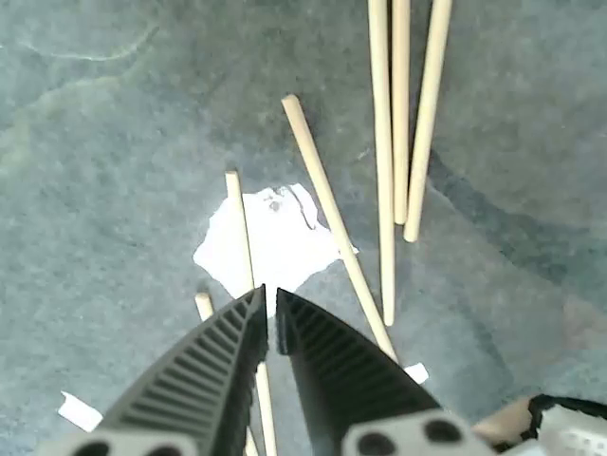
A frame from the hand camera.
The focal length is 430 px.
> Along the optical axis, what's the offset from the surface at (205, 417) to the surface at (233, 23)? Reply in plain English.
6 centimeters farther.
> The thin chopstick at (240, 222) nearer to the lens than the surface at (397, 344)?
Yes.
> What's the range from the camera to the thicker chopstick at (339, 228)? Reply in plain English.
About 18 centimeters.
